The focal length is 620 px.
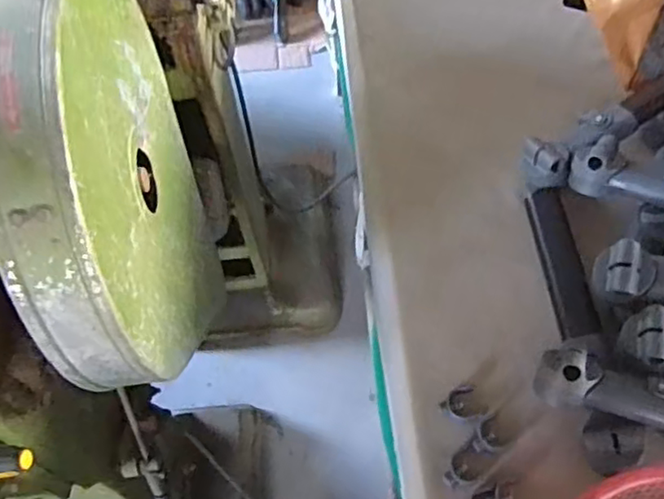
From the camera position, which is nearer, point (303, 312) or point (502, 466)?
point (502, 466)

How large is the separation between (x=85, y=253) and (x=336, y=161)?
150.1 centimetres

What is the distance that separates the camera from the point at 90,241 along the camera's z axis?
47.2 cm

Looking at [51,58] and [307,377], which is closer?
[51,58]

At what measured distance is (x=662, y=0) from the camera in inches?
38.45

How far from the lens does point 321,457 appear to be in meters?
1.48

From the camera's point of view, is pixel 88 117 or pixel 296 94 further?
pixel 296 94

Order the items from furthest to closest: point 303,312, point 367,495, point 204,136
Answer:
point 303,312
point 367,495
point 204,136

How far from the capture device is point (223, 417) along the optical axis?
1.41 metres

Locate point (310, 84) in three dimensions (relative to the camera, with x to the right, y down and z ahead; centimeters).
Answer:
(-7.5, -56.2, 221.1)

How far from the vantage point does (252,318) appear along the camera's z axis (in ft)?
5.09

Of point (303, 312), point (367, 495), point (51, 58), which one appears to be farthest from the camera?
point (303, 312)

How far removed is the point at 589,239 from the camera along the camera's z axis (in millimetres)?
836

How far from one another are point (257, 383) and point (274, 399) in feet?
0.20

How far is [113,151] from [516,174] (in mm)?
569

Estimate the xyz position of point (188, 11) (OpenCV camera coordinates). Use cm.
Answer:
(-19.2, -31.6, 86.8)

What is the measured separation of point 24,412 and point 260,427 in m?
0.82

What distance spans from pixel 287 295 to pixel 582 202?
2.822ft

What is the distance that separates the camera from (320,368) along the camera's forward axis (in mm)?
1608

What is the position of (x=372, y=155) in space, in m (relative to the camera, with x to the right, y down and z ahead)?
(0.064, -0.143, 0.983)

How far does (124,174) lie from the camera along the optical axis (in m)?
0.60

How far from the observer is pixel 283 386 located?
1574 mm

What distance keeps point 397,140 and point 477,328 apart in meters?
0.30
